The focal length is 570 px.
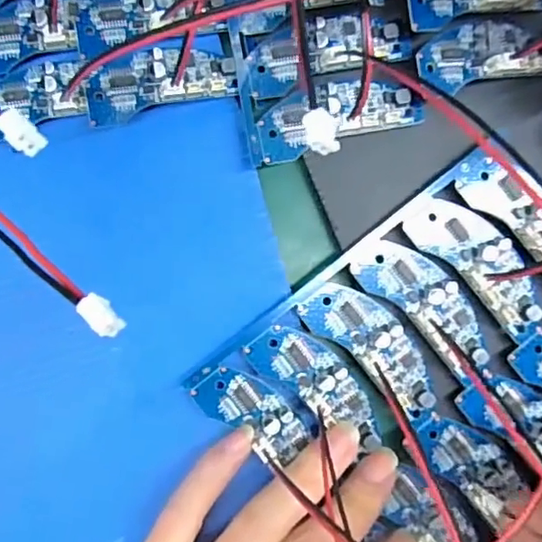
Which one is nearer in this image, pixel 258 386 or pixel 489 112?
pixel 258 386

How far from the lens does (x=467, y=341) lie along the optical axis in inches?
9.33

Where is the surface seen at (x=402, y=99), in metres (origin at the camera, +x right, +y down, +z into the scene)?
(0.048, -0.067, 0.229)

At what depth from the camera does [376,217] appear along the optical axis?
0.235 m

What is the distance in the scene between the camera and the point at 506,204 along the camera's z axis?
0.783 ft

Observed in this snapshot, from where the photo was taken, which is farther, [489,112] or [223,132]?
[489,112]

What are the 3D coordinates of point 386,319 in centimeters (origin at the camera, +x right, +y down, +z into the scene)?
(4.2, 1.8, 23.1)

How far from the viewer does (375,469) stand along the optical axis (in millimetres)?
223

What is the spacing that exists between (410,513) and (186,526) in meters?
0.086

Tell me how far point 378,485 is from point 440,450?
0.101ft

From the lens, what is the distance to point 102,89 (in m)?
0.206

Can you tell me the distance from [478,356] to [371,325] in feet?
0.135

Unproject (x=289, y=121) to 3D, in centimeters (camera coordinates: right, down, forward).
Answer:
(0.6, -5.9, 22.4)

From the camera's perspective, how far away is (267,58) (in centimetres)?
22.3

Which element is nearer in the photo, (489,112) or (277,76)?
(277,76)

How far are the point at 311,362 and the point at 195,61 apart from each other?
12.6cm

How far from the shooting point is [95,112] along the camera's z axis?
20.5cm

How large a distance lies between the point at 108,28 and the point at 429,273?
156mm

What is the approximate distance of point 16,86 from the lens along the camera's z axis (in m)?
0.203

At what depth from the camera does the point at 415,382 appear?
0.764 ft

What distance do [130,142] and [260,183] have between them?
0.181ft
